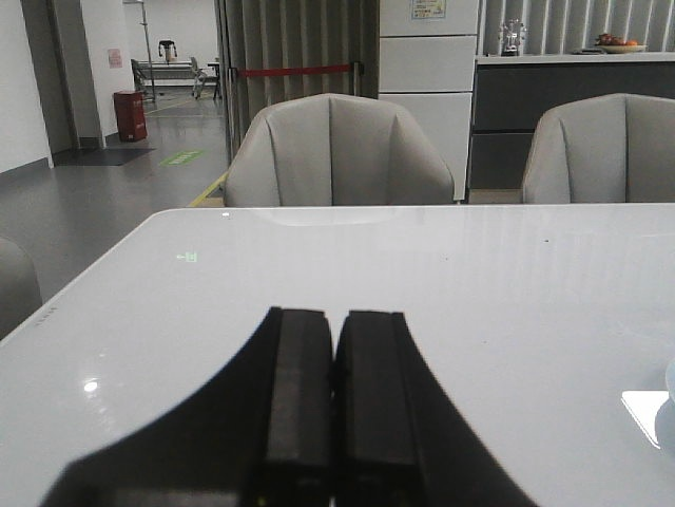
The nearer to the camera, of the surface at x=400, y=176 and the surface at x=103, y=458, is the surface at x=103, y=458.
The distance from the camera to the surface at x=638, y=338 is 19.2 inches.
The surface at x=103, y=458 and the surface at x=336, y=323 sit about 18.4 inches from each other.
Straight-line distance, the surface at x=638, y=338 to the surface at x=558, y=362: 3.8 inches.
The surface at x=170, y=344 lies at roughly 19.7 inches from the camera.
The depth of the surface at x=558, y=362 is 17.9 inches.
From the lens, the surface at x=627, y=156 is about 41.5 inches away.
